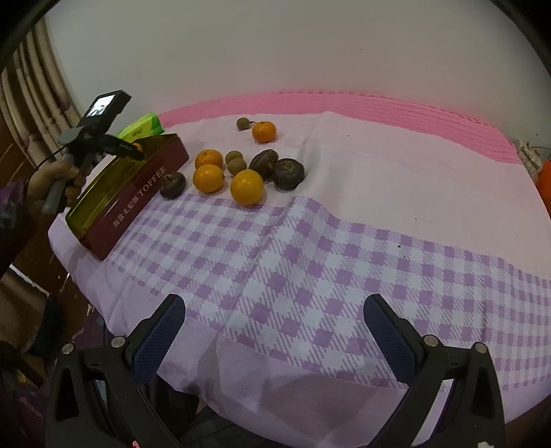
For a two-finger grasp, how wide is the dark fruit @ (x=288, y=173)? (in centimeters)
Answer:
3.9
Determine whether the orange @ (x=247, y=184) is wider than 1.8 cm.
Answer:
yes
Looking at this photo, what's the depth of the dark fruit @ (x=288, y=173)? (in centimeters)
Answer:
23.8
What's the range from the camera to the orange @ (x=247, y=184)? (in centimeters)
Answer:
22.7
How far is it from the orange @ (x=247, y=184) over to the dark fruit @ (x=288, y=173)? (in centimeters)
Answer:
4.9
